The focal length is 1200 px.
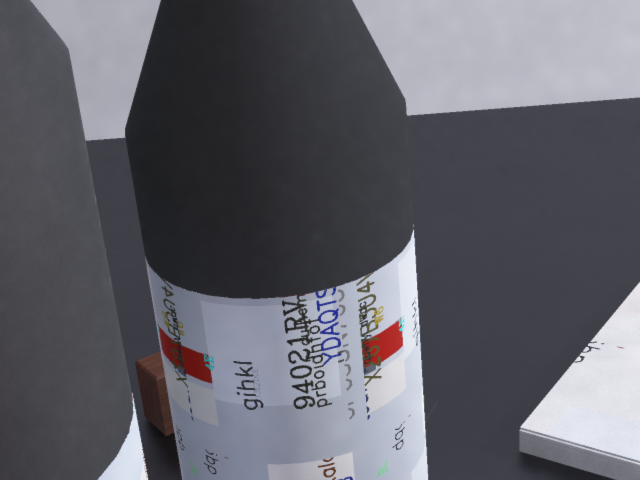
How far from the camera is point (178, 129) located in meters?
0.294

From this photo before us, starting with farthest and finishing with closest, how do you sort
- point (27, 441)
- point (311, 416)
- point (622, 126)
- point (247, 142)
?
point (622, 126) → point (311, 416) → point (247, 142) → point (27, 441)

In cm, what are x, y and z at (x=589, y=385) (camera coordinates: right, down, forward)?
(11.3, 6.1, 50.3)

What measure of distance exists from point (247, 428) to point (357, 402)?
0.100ft

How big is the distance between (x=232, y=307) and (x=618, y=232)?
1.292 feet

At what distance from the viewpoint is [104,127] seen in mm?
890

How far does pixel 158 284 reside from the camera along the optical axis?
323mm

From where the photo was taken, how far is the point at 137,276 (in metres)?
0.656

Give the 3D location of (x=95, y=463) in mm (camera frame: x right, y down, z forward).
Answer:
(-43, 43, 232)

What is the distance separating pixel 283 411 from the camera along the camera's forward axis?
1.047 ft

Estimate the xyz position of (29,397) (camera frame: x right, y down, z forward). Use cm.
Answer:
(-5.2, 2.8, 21.3)

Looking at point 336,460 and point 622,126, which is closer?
point 336,460

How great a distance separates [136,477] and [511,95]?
66.9cm

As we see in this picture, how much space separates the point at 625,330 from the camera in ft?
1.772

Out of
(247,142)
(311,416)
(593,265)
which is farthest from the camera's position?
(593,265)

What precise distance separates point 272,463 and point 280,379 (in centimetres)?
2.7

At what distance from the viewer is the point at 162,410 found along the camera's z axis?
509 millimetres

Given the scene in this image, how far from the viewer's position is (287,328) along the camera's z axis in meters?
0.308

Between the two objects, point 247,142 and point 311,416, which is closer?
point 247,142

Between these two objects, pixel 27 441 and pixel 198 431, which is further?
pixel 198 431

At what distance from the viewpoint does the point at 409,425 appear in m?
0.344

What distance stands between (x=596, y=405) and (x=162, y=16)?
0.273 metres

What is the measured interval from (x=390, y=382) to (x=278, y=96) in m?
0.090
